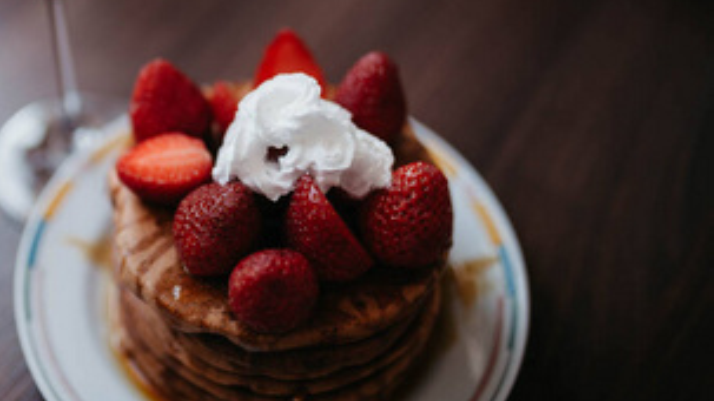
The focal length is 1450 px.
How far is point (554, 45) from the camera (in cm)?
62.7
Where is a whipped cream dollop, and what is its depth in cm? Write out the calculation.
Position in the image: (300, 142)
Opposite edges: (229, 128), (392, 161)
Size in the image = √((392 − 229)² + (161 − 128)²) = 166 px
Real size ≈ 5.3 cm
Depth = focal length × real size / size in the image = 1450 × 5.3 / 166 = 46.3 cm
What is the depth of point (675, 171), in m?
0.576
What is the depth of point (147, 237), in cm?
48.6
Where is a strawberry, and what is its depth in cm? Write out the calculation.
Position in the image: (408, 218)
Opposite edges: (389, 265), (432, 166)
Size in the image = √((432 − 389)² + (265 − 166)²) = 108 px
Real size ≈ 3.4 cm
Depth = focal length × real size / size in the image = 1450 × 3.4 / 108 = 45.6 cm
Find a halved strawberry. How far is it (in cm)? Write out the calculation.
Position in the image: (324, 234)
Opposite edges: (295, 185), (352, 279)
Size in the image = √((352 − 295)² + (279 − 185)²) = 110 px
Real size ≈ 3.4 cm
Depth = focal length × real size / size in the image = 1450 × 3.4 / 110 = 44.8 cm
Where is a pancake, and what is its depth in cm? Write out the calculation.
Position in the image: (262, 362)
Opposite edges: (119, 310), (418, 357)
Size in the image = √((418 − 119)² + (357 − 310)²) = 303 px
Real size ≈ 10.0 cm
Depth = focal length × real size / size in the image = 1450 × 10.0 / 303 = 47.9 cm
